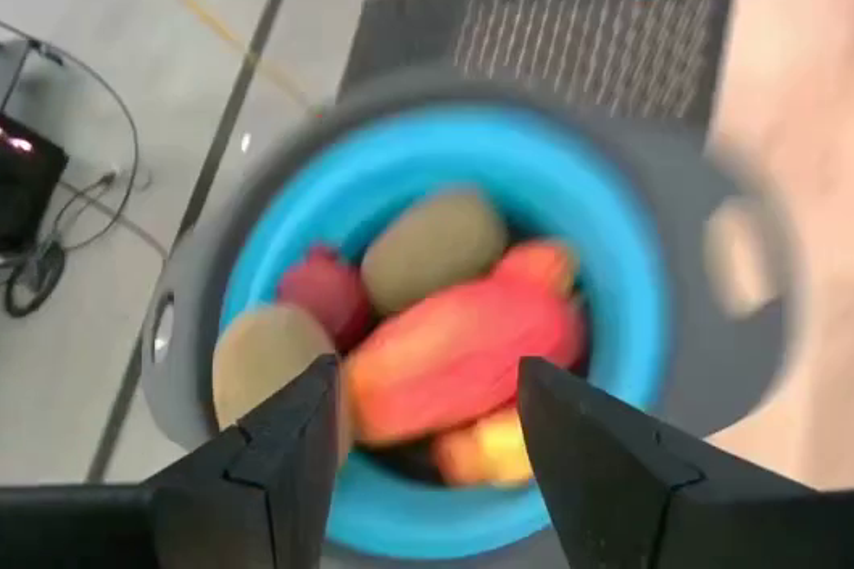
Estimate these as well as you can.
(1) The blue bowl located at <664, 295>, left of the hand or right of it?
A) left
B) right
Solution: B
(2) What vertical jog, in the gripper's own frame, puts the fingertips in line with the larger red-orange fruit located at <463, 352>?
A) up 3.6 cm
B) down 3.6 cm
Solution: B
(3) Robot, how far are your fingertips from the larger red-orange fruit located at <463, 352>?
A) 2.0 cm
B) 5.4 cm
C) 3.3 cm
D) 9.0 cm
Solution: D
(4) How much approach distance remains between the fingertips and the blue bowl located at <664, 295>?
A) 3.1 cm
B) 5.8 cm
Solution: B
